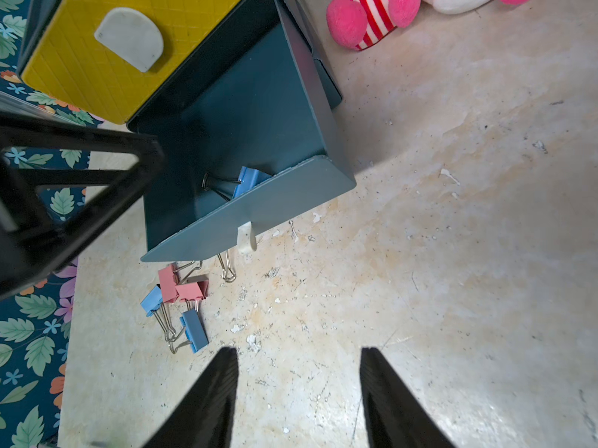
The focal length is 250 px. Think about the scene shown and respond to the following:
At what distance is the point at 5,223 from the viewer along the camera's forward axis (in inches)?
3.15

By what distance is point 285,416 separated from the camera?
271mm

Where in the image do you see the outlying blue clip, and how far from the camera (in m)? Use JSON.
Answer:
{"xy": [196, 329], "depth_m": 0.340}

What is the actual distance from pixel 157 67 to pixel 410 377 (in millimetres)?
318

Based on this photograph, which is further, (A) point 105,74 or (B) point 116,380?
(B) point 116,380

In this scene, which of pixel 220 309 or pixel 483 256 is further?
pixel 220 309

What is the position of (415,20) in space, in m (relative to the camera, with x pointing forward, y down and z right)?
(0.264, -0.202, 0.123)

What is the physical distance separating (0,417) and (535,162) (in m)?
0.98

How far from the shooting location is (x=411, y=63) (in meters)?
0.26

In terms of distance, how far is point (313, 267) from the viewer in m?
0.28

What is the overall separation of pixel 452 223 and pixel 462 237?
0.044 feet

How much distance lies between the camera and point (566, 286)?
0.594 ft

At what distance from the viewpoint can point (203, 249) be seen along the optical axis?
239 mm

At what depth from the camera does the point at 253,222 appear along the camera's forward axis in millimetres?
207

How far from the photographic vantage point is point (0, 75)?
0.59 metres

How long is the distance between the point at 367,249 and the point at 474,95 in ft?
0.53

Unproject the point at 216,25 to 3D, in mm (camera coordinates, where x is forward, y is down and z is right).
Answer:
(182, -138, -62)

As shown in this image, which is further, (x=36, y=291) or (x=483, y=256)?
(x=36, y=291)
